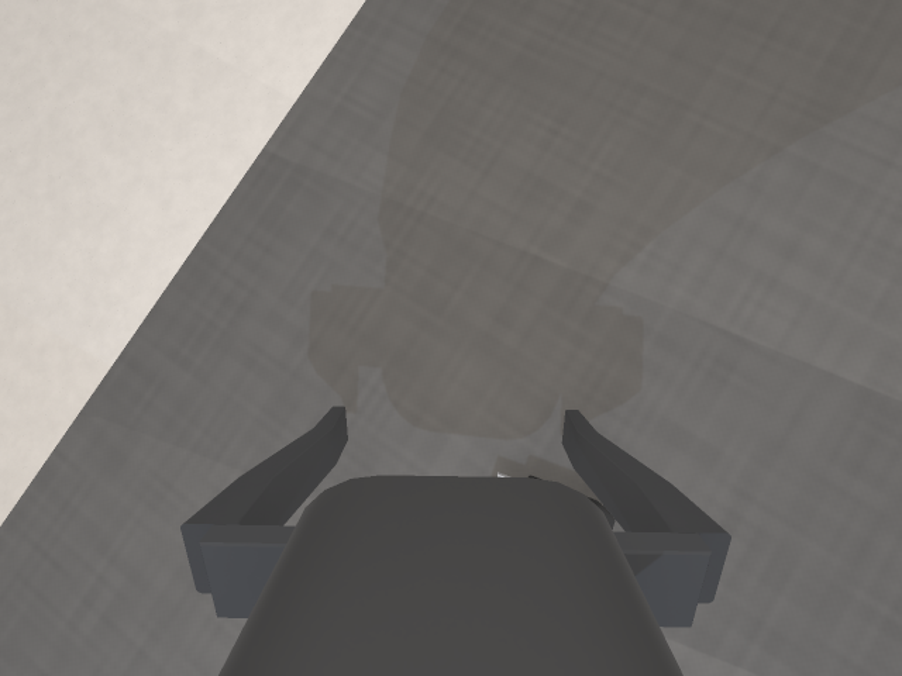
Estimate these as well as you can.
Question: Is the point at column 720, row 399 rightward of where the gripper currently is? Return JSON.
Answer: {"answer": true}

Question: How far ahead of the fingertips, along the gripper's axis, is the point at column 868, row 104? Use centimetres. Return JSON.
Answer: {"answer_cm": 5.2}

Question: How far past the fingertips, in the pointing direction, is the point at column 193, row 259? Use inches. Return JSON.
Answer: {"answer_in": 2.1}

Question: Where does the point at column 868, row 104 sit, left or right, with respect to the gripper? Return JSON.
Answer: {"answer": "right"}

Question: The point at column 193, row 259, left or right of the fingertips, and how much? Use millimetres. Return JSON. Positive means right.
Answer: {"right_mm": -126}

